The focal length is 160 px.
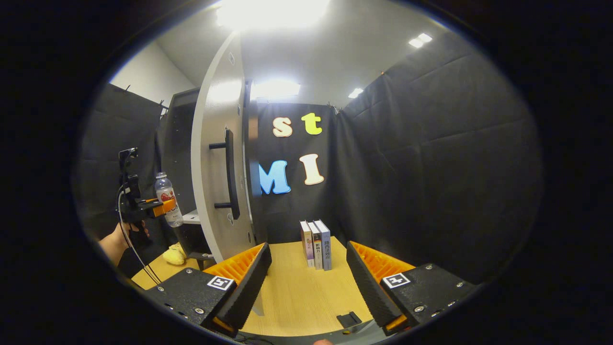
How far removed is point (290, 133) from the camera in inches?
49.30

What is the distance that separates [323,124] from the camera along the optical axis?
1.36 metres

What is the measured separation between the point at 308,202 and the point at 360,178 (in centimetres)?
43.4

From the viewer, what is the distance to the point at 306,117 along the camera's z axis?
133.7 centimetres

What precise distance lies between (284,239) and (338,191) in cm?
58.5

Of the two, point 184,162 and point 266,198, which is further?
point 266,198

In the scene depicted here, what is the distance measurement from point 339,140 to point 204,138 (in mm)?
1181

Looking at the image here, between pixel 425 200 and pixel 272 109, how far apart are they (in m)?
1.39

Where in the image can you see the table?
[297, 297]

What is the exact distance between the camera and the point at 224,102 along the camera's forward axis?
24.6 cm

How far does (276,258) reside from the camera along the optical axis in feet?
2.39

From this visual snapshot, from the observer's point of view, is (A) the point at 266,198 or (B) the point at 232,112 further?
(A) the point at 266,198

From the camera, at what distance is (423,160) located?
0.57 meters

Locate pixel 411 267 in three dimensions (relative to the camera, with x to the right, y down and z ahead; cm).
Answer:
(7.7, 7.7, 7.5)

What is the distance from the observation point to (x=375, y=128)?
0.86 m

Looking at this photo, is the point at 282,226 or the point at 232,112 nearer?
the point at 232,112

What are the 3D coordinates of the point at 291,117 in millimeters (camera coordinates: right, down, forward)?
(-143, -601, 1296)

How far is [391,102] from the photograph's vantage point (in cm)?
69.6
